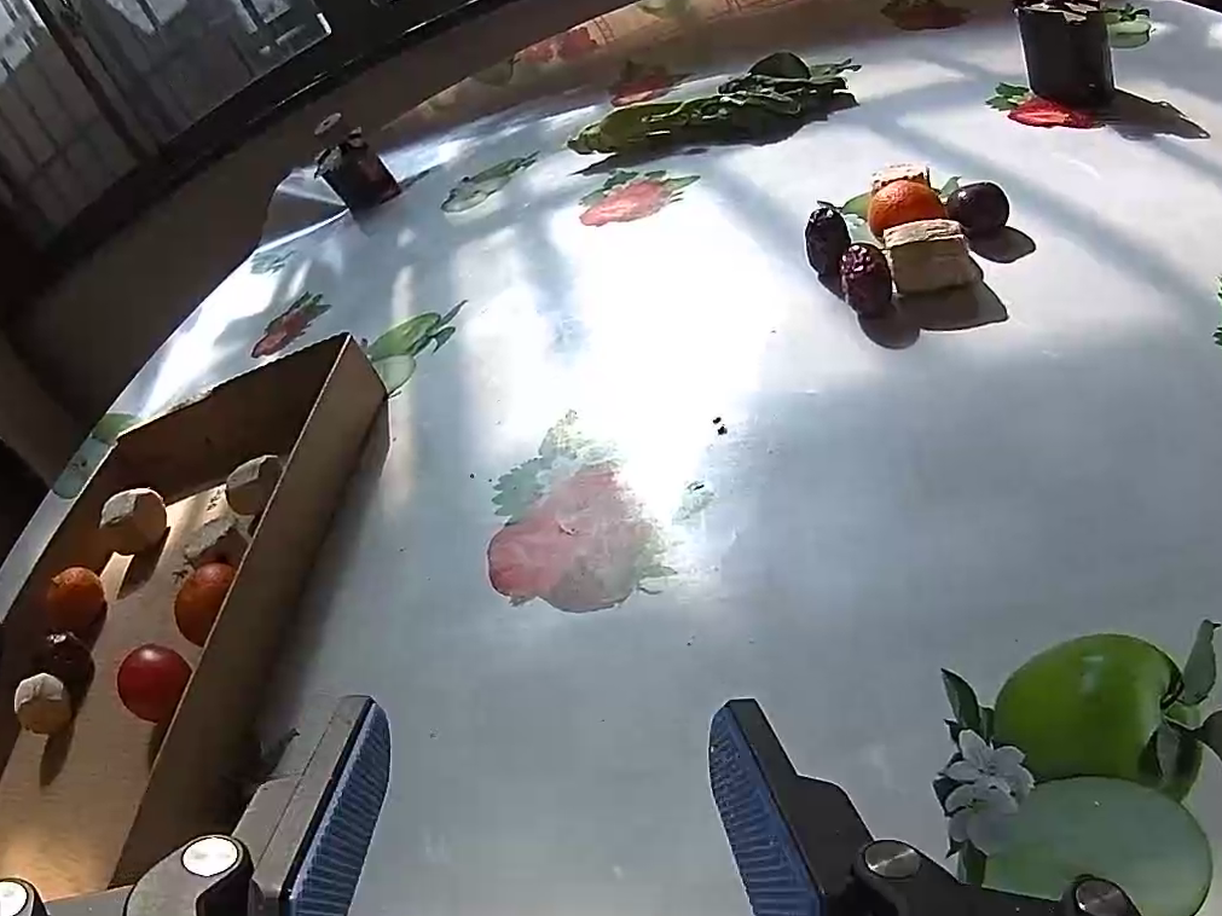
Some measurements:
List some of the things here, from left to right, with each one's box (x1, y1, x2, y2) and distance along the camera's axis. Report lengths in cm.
1. orange ball: [44, 567, 108, 637]; 32.9 cm
2. red tomato: [116, 645, 191, 724]; 24.0 cm
3. orange ball: [174, 562, 237, 647]; 25.8 cm
4. green leafy vegetable: [569, 52, 855, 153]; 40.3 cm
5. orange ball: [867, 178, 949, 237]; 24.8 cm
6. beige cube: [884, 220, 981, 296]; 22.9 cm

